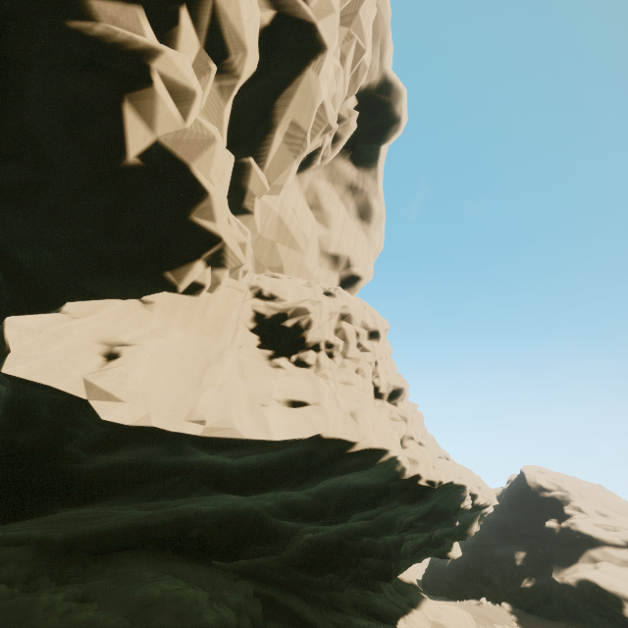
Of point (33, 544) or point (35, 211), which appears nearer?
point (35, 211)

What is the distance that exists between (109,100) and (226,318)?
6.71m

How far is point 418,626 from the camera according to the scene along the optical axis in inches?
778

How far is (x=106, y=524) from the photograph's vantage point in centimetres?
1133

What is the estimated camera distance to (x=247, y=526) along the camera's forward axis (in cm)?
1274

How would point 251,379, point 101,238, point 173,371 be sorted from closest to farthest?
point 173,371, point 251,379, point 101,238

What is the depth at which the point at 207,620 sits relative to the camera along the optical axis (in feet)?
27.6

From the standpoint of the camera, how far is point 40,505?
496cm

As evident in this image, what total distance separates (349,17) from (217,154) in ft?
44.2

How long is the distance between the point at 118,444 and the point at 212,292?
25.0 ft

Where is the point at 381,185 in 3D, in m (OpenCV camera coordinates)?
(5.87, -11.18, 27.42)

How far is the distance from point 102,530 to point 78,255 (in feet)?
32.7

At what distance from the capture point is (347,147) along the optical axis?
23.0 m

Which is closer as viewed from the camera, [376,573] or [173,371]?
[173,371]

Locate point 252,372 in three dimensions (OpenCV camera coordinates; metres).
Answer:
(-1.77, 1.68, 9.05)

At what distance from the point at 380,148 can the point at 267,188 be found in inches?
559

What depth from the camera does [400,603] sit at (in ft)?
70.8

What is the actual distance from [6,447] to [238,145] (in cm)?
1307

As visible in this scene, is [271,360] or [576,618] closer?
[271,360]

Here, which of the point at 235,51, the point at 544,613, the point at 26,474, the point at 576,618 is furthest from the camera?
the point at 544,613

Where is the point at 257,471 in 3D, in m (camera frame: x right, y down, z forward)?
(-1.23, 3.42, 6.82)

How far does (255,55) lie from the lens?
11.1 metres

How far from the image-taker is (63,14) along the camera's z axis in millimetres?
7617
